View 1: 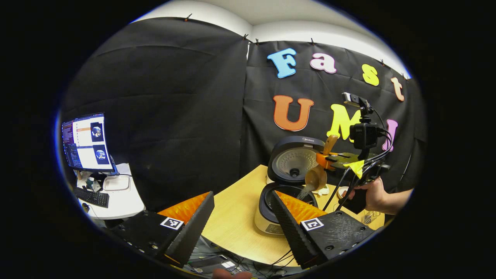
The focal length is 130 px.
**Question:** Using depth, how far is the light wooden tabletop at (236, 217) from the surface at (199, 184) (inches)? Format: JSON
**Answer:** {"result_in": 24.1}

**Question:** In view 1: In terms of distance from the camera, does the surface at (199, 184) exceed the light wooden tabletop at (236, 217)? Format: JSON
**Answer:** {"result": true}

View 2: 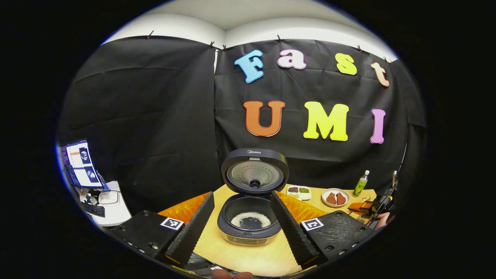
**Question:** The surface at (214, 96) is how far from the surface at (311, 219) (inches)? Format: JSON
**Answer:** {"result_in": 42.8}

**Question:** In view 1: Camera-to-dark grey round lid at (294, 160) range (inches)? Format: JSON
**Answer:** {"result_in": 16.4}

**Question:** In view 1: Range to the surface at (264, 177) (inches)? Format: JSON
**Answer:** {"result_in": 29.3}

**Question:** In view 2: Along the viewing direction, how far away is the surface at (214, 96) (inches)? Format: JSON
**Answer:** {"result_in": 38.4}

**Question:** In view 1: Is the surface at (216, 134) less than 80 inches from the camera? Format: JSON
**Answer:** {"result": true}

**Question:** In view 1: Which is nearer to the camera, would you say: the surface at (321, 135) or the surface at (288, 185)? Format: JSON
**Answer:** {"result": "surface at (288, 185)"}

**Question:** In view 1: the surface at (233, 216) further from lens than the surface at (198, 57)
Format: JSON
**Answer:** {"result": false}

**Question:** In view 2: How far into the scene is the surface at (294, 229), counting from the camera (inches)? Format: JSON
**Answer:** {"result_in": 2.6}

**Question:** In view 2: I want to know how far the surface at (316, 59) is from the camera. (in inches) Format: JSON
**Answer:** {"result_in": 24.4}

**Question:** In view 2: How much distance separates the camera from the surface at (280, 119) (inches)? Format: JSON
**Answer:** {"result_in": 33.3}

